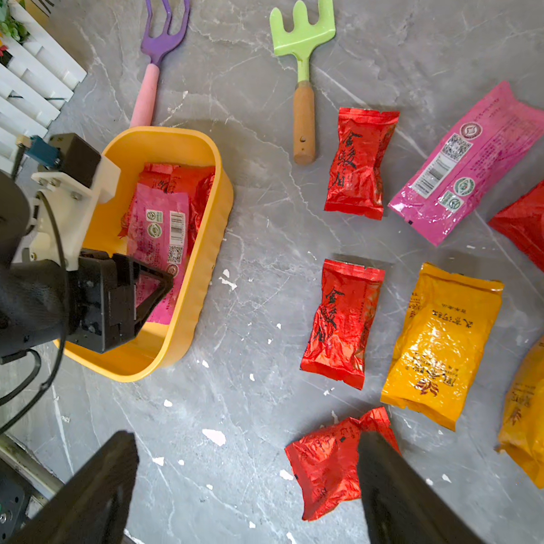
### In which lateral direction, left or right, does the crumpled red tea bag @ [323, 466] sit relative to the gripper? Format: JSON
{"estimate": "right"}

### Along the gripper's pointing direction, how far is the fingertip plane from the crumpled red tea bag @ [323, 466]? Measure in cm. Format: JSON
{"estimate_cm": 9.6}

